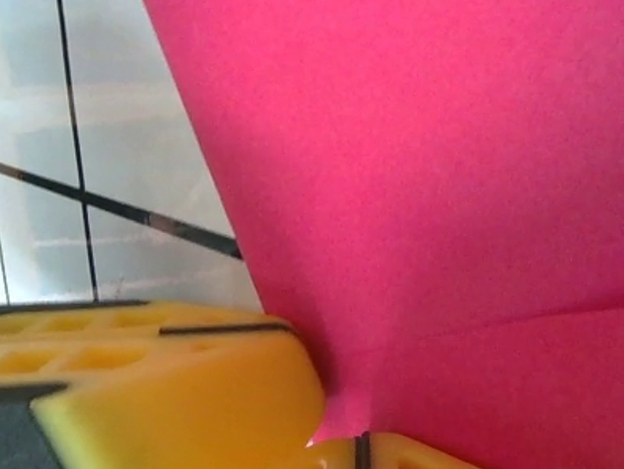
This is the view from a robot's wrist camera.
So how far is the paper at x=555, y=142 from the spot at pixel x=115, y=230? [inches]
They're about 4.9 in apart.
I'm wondering how far the spot at pixel x=7, y=109 is from the spot at pixel x=400, y=166. [inches]
Best guess: 7.1 in.
The spot at pixel x=566, y=395 — depth? [inches]
It's 2.6 in away.
Quick one: the spot at pixel x=304, y=27 or the spot at pixel x=7, y=109, which is farther out from the camera?
The farther one is the spot at pixel x=7, y=109.
So how far is the spot at pixel x=566, y=395 from the spot at pixel x=58, y=129? [inches]
approx 6.2 in
Tell me the distance from the viewpoint to the paper at x=555, y=142. [inches]
The camera is 2.5 in from the paper at x=555, y=142.
Does the spot at pixel x=400, y=166 appear closer to the camera than the spot at pixel x=58, y=129 in this picture?
Yes.
Estimate depth: the spot at pixel x=115, y=230. [inches]
Somewhere near 6.3 in.
